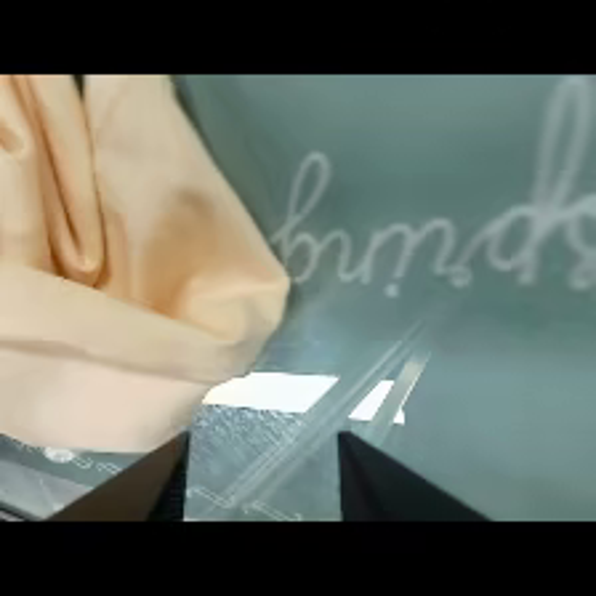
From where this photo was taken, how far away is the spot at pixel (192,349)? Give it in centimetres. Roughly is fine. 20 cm from the camera.
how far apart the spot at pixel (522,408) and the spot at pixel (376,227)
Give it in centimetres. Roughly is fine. Approximately 7 cm.
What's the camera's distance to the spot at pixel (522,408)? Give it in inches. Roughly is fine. The camera is 7 in from the spot at pixel (522,408).
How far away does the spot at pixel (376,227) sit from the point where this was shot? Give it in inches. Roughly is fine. 7 in or so.
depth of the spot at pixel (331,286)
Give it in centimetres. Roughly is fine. Estimated at 19 cm.
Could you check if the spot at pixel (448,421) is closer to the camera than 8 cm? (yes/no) no
